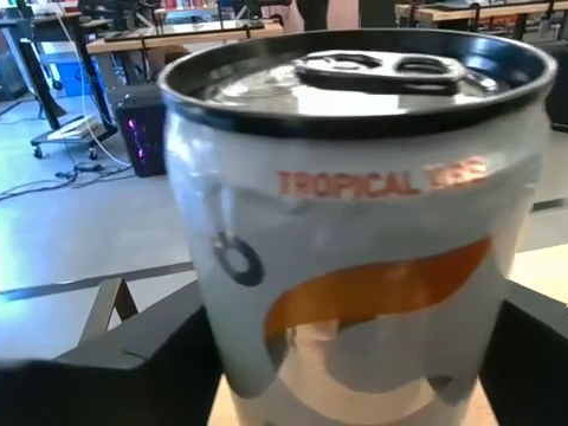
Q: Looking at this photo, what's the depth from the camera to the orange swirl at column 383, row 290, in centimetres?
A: 5.7 centimetres
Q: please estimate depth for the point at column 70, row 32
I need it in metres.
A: 2.771 metres
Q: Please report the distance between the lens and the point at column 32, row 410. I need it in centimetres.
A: 4.0 centimetres
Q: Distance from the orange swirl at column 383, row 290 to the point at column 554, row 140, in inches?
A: 131.6 inches
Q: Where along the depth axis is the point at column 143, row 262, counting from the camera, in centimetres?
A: 192.8 centimetres
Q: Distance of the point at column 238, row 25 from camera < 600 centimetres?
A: yes
